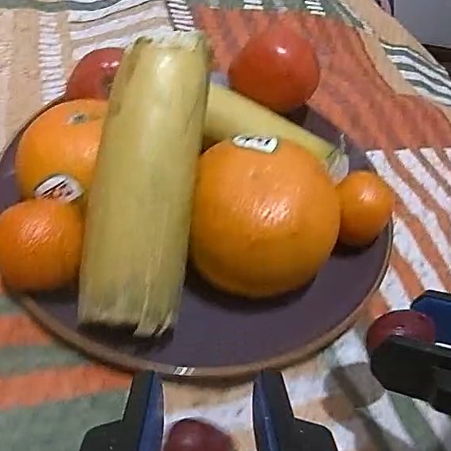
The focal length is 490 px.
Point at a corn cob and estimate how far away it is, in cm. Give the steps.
Position in the image: (142, 186)
Edge pixels: (93, 174), (194, 188)
Span in the image = sqrt((194 - 93)^2 + (188 - 174)^2) = 102 px
Physical span: about 3.6 cm
Depth = focal length * physical span / span in the image = 490 * 3.6 / 102 = 17.3 cm
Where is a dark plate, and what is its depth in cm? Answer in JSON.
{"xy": [210, 341], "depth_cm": 19.1}
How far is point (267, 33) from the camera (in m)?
0.245
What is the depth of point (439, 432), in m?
0.180
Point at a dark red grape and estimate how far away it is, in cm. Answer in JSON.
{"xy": [401, 331], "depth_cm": 14.7}
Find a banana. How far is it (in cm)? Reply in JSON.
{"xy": [258, 118], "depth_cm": 23.7}
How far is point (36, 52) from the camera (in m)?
0.309
